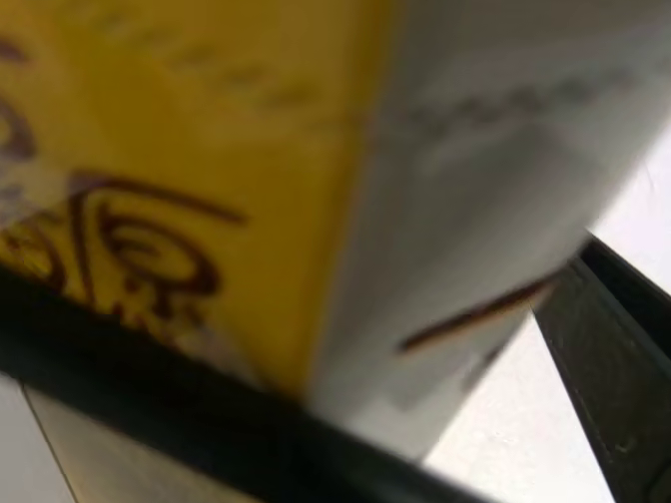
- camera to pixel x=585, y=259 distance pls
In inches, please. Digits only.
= 4.3
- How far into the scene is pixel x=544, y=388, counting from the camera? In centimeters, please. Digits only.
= 24.8
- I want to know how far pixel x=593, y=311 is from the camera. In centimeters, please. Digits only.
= 10.4
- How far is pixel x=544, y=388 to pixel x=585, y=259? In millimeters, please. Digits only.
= 150
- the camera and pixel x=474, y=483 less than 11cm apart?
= No.
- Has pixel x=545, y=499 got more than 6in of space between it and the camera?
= Yes.
